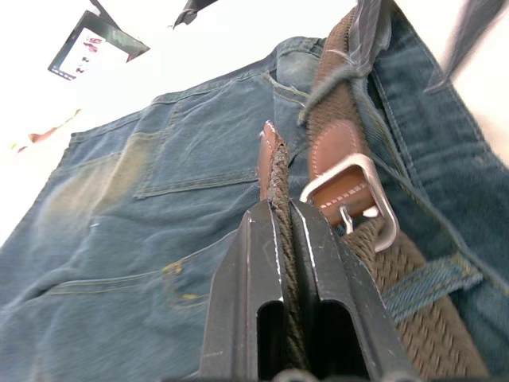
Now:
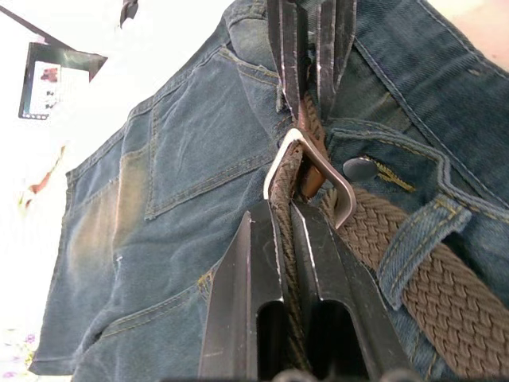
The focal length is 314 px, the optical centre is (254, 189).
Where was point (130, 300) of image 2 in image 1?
[90, 266]
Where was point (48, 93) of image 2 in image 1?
[83, 59]
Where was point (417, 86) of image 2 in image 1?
[426, 155]
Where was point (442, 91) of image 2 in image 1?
[447, 165]
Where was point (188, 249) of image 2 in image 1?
[165, 236]
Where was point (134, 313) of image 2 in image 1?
[88, 280]
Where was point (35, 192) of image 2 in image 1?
[33, 141]
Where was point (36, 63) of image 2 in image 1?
[84, 29]
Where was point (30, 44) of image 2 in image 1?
[86, 11]
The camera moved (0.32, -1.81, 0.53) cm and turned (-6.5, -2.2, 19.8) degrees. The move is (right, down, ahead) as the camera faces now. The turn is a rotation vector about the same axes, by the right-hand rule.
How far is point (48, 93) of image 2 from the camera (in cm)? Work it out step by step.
Match in image 1: (83, 59)
Lens distortion: small
With the camera's turn undone = (83, 59) rotated by (6.5, 2.2, -19.8) degrees = (51, 86)
Parallax in y = 86 - 93 = -7 px, too small to triangulate
Depth: about 73.4 cm
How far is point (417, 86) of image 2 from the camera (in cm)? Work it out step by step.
Match in image 1: (426, 155)
Lens distortion: small
With the camera's turn undone = (426, 155) rotated by (6.5, 2.2, -19.8) degrees = (418, 56)
Parallax in y = 56 - 86 = -30 px
Pixels from centre = 56 - 189 = -133 px
Depth = (focal length * move down - pixels from centre * move ahead) / parallax = (314 * (-1.81) - (-133) * 0.53) / (-30) = (-568.34 - (-70.49)) / (-30) = -497.85 / (-30) = 16.6 cm
